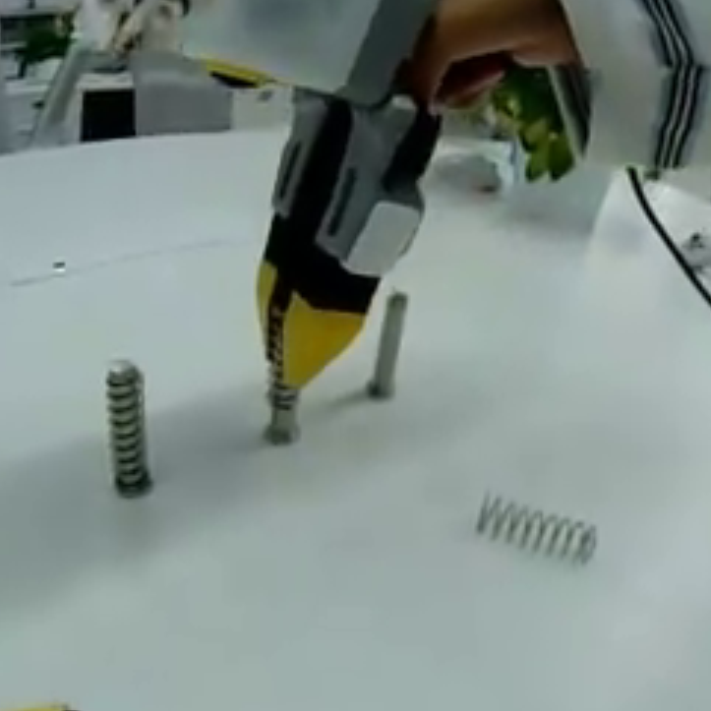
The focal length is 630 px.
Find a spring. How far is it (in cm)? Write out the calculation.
Location: (514, 523)
Edge pixels: (478, 514), (595, 547)
Size in the image = sqrt((595 - 478)^2 + (547 - 514)^2) = 122 px
Real size: about 5.5 cm
Distance = focal length * real size / size in the image = 630 * 5.5 / 122 = 28.4 cm
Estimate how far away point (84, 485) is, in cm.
23.7
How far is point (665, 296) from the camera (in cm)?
67.0
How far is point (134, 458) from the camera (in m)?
0.232
